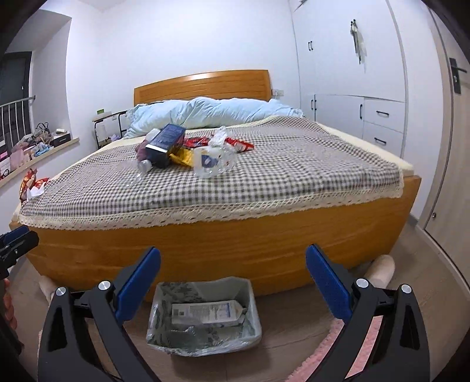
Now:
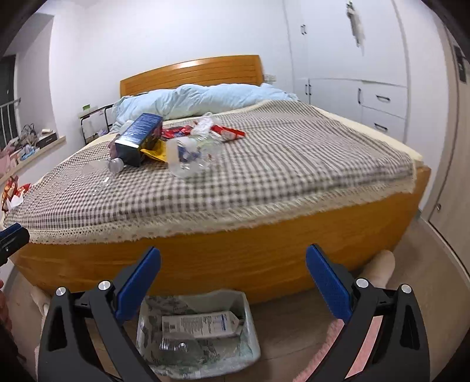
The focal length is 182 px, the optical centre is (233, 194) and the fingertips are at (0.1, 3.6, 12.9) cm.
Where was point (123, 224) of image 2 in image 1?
[154, 212]
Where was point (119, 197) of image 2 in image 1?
[151, 190]
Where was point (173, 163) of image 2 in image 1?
[197, 167]
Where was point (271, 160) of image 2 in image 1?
[274, 168]
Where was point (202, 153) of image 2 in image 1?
[222, 160]
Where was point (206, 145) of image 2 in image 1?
[223, 154]
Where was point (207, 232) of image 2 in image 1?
[223, 221]
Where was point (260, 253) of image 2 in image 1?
[264, 242]
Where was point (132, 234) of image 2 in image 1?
[161, 220]
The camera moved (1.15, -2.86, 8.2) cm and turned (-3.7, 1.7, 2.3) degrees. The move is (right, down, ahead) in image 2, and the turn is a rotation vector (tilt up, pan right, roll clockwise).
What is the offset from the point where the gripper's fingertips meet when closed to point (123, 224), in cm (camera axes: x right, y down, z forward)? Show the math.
Match in image 1: (154, 212)
Lens distortion: too large to triangulate
Depth by eye ≈ 24.9 cm
Right of the camera ≈ -17.7 cm
Down from the camera ≈ 4.8 cm
Offset = (right, down, depth) - fingertips = (-17.7, 4.8, 24.9) - (0.1, 3.6, 12.9) = (-17.8, 1.2, 12.0) cm
Between the fingers? no
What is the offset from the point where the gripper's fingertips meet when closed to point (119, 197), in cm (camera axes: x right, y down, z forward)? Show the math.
Match in image 1: (151, 190)
Lens distortion: too large to triangulate
Depth by eye ≈ 26.4 cm
Right of the camera ≈ -19.4 cm
Down from the camera ≈ 0.5 cm
Offset = (right, down, depth) - fingertips = (-19.4, 0.5, 26.4) - (0.1, 3.6, 12.9) = (-19.5, -3.1, 13.5) cm
Between the fingers? no
